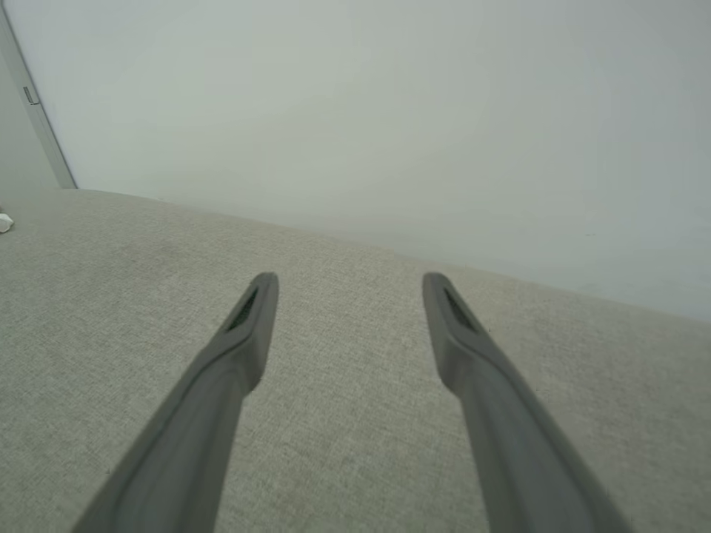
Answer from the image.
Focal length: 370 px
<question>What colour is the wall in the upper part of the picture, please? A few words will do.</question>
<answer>White, slightly greenish</answer>
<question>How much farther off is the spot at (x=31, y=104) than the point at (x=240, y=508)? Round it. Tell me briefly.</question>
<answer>It's 57 cm deeper.</answer>
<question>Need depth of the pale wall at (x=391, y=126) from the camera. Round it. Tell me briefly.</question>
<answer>The pale wall at (x=391, y=126) sits about 45 cm away.</answer>
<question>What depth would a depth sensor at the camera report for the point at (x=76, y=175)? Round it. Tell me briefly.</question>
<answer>Its depth is about 80 cm.</answer>
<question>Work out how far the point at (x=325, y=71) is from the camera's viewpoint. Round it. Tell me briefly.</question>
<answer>About 45 cm from the camera.</answer>
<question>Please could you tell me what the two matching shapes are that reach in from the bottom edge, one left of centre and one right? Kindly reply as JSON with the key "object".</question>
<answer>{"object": "gripper fingers"}</answer>
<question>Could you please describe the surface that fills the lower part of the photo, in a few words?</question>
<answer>A plain, carpet-like textured surface</answer>
